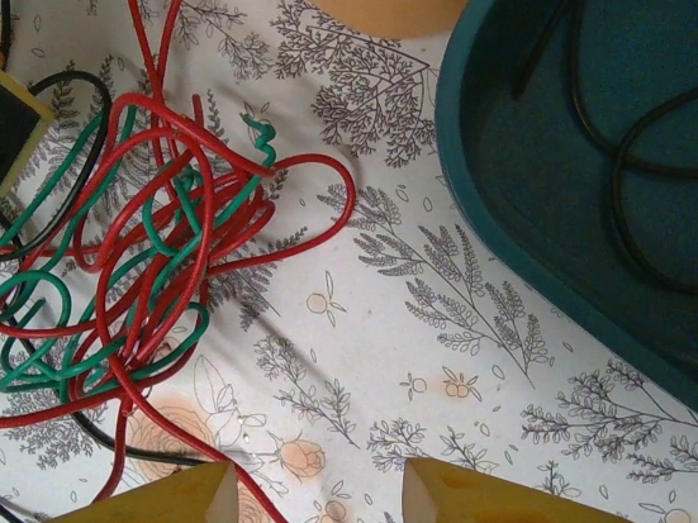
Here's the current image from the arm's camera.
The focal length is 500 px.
[request] How far is it from the fingertips to the teal tray near x=528, y=179?
[reply] 13.8 cm
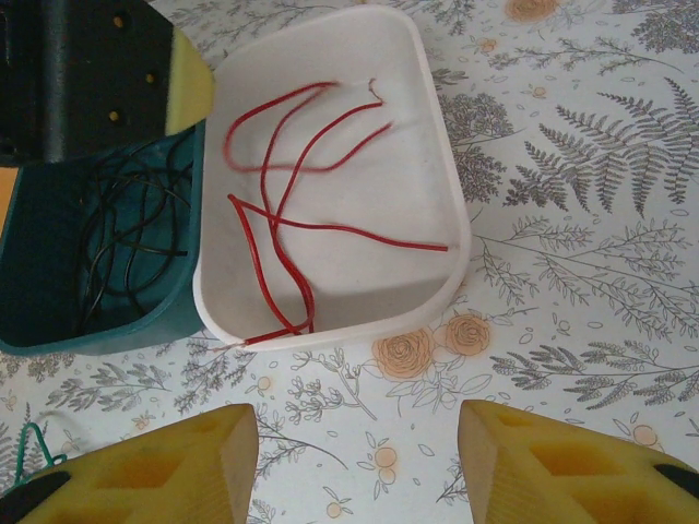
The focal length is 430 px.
[request] How far is it from the fingertips to the white tray near x=377, y=289?
[reply] 19.7 cm
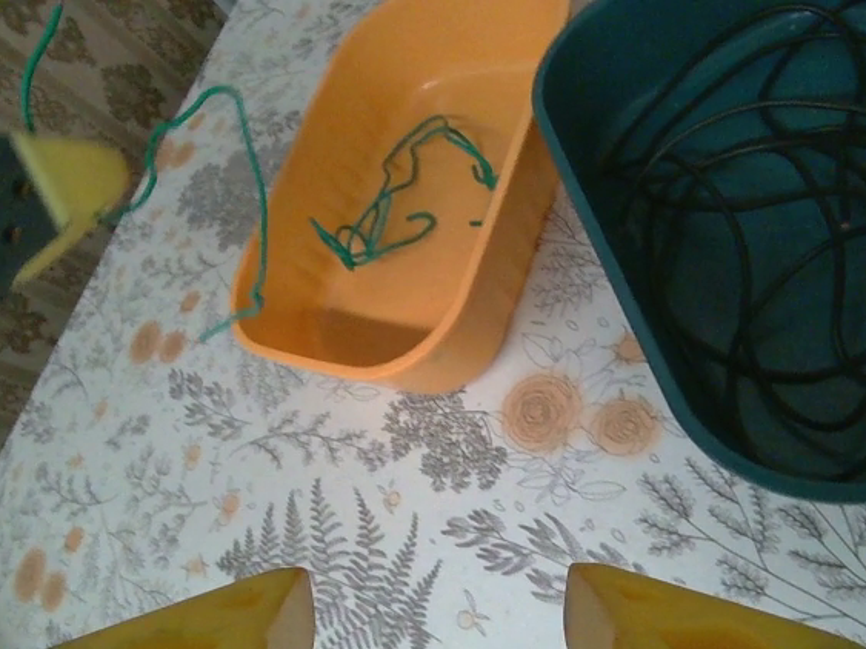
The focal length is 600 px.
[request] How far is it from the fingertips to the teal tray near x=620, y=46?
[reply] 28.4 cm
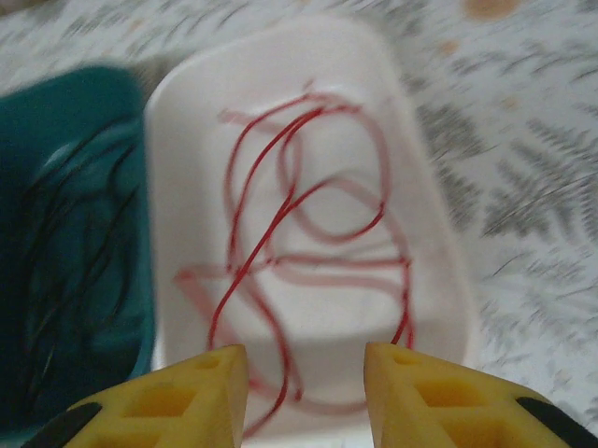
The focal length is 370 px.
[request] How far is it from the fingertips to the teal bin near x=78, y=296?
[reply] 25.8 cm
